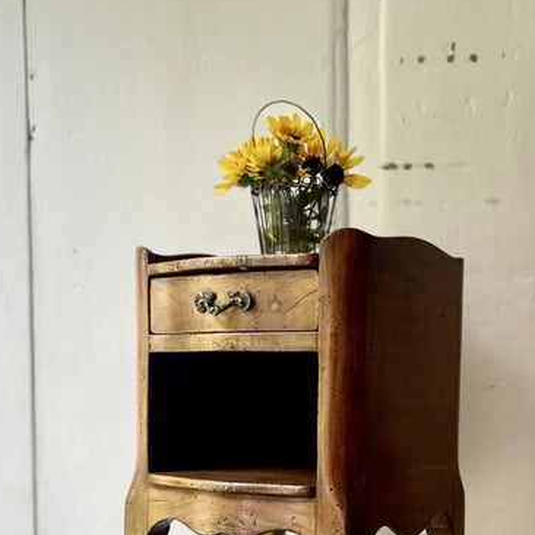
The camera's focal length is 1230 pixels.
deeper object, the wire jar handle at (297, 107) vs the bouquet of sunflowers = wire jar handle
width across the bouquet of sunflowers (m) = 0.14
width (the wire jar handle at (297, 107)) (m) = 0.06
